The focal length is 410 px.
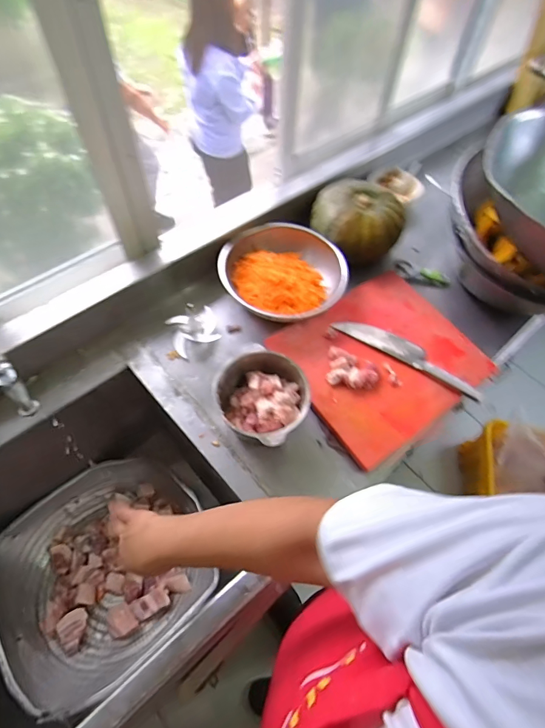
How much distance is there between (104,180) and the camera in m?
0.738

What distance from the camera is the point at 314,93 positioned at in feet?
7.520

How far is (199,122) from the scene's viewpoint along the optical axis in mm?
2298

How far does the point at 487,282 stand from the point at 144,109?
2.357 m

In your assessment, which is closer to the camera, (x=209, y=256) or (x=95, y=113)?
(x=95, y=113)

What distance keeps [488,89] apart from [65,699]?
1.971 m

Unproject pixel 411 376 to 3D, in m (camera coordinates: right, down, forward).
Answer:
(0.290, 0.025, 0.843)

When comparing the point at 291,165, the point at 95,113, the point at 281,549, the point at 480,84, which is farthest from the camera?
the point at 480,84

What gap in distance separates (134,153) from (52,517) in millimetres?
861

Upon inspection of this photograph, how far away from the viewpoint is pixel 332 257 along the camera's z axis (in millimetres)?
934

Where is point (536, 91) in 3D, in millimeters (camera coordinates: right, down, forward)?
(951, -978, 1452)

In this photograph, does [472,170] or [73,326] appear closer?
[73,326]

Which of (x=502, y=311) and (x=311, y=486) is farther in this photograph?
(x=502, y=311)

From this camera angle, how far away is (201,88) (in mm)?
2096

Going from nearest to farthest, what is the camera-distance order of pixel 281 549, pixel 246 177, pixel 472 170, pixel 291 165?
pixel 281 549
pixel 472 170
pixel 291 165
pixel 246 177

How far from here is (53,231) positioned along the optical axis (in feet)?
4.045

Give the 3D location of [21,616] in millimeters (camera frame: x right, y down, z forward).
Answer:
(-547, 551, 906)

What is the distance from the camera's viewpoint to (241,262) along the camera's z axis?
0.955 meters

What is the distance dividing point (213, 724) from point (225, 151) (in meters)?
2.569

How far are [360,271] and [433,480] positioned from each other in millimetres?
1026

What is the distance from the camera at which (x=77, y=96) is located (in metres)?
0.618

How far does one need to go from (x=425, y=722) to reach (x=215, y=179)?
289.9 cm

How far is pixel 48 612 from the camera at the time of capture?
0.918 meters
